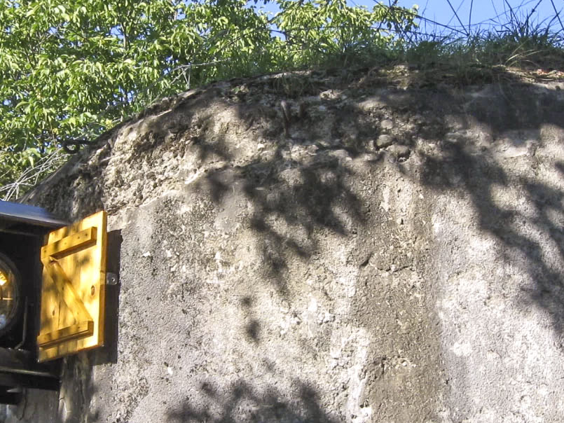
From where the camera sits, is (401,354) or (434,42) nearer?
(401,354)

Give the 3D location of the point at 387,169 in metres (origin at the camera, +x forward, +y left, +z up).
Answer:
(3.69, -0.33, 0.13)

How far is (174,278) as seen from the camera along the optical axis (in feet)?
12.2

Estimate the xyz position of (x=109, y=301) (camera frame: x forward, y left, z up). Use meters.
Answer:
(3.78, 0.56, -0.29)

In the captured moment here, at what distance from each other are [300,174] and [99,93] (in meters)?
11.5

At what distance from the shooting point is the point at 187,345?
3620mm

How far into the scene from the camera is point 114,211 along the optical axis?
3.93 metres

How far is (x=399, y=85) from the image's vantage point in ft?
12.9

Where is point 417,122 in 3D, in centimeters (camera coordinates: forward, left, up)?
(378, -44, 29)

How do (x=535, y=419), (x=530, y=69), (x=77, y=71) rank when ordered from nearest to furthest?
(x=535, y=419)
(x=530, y=69)
(x=77, y=71)

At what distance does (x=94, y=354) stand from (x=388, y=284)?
99cm

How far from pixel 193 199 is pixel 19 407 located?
3.51 ft

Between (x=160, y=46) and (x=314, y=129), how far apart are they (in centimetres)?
1213

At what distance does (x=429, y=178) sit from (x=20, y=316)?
4.73 feet

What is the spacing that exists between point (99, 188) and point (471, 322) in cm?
138

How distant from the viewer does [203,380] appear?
11.7ft

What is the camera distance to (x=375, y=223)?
3.62 metres

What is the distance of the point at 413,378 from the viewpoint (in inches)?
136

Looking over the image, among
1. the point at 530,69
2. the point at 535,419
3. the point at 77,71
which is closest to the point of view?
the point at 535,419

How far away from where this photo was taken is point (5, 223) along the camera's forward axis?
12.8 ft

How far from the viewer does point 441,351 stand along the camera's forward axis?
348 centimetres

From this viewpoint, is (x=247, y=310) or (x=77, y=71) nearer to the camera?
(x=247, y=310)

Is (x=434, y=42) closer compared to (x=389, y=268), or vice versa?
(x=389, y=268)
